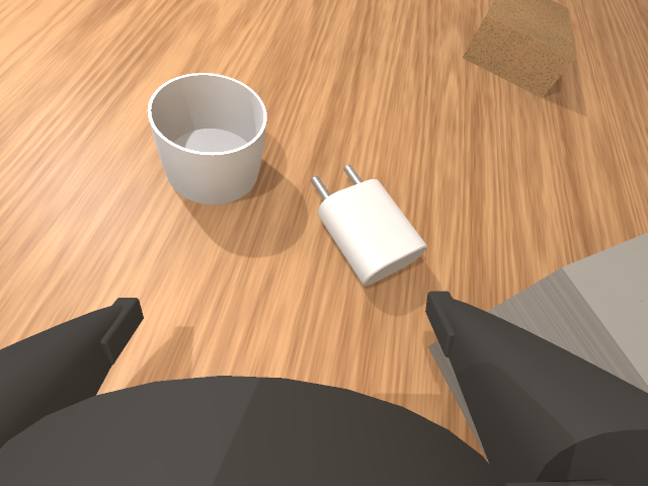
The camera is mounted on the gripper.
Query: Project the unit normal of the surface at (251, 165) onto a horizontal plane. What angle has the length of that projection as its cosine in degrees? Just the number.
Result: 3
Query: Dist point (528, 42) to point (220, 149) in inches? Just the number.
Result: 8
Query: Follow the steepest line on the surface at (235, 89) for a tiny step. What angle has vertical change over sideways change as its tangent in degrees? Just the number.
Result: 89
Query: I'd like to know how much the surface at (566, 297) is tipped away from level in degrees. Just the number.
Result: 90
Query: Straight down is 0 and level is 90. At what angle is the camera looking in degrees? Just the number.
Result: 32
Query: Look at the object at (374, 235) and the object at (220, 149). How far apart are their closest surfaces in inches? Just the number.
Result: 1
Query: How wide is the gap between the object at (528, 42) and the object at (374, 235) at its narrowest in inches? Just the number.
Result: 6
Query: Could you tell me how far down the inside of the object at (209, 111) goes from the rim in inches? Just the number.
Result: 1
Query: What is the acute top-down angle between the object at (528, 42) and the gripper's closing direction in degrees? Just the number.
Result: 61
